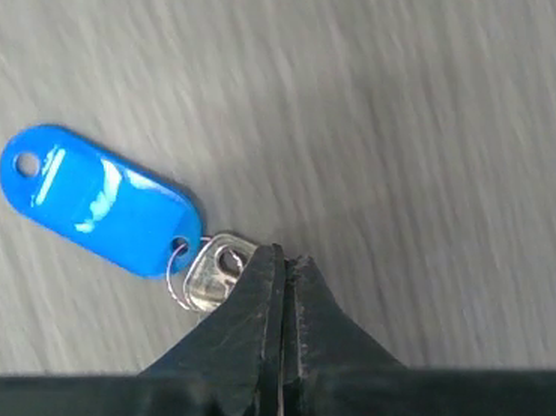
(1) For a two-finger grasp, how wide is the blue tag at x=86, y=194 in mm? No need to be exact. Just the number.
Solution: 21
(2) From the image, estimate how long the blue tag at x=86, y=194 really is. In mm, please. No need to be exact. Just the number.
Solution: 49
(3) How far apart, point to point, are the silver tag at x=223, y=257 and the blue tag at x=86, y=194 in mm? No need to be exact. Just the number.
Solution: 34
